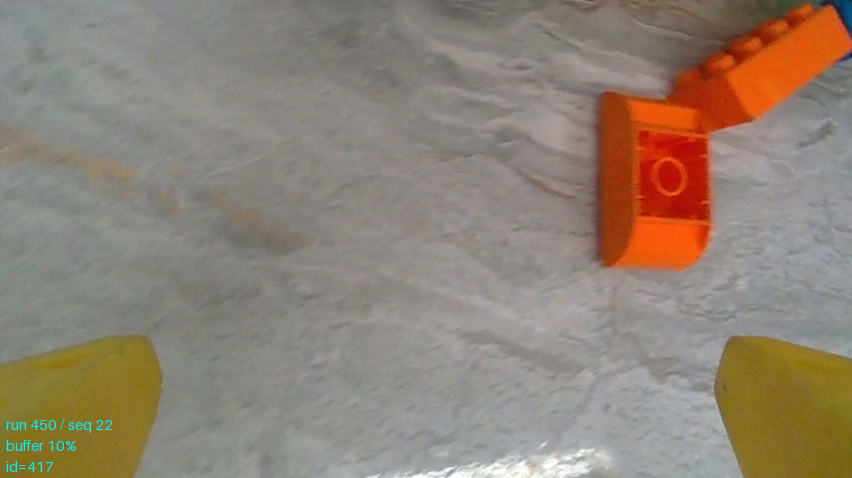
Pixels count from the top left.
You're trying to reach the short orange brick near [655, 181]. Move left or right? Should be right.
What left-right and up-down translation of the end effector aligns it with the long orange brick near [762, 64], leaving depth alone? Move 0.115 meters to the right and 0.017 meters up.
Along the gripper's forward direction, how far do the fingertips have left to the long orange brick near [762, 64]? The long orange brick near [762, 64] is 0.124 meters ahead.
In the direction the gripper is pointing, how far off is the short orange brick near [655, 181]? About 0.099 meters, forward only.
